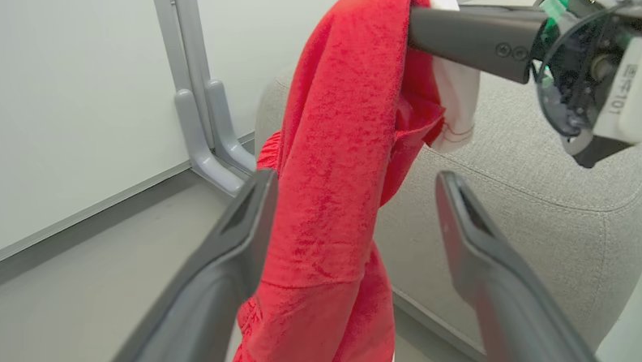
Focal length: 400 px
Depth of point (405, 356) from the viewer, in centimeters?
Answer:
61.6 centimeters
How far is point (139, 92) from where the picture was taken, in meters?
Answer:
0.783 meters
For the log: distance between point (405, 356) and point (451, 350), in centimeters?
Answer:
7.8 centimeters
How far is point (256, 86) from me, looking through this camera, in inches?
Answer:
38.4 inches
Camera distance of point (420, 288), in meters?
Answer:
0.527 meters
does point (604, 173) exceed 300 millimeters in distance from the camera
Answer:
yes
